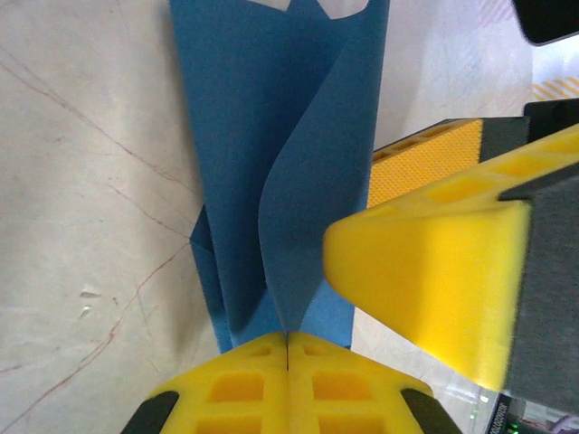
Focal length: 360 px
the folded blue paper @ (262, 136) camera distance = 9.3 centimetres
the spot at pixel (79, 76) distance from lens = 6.7 centimetres
the spot at pixel (193, 33) distance to camera = 8.1 centimetres
the spot at pixel (216, 116) depth value = 8.6 centimetres
distance camera to the spot at pixel (48, 316) = 6.5 centimetres
greater camera distance (the spot at pixel (466, 108), the spot at pixel (302, 227)) = the spot at pixel (466, 108)
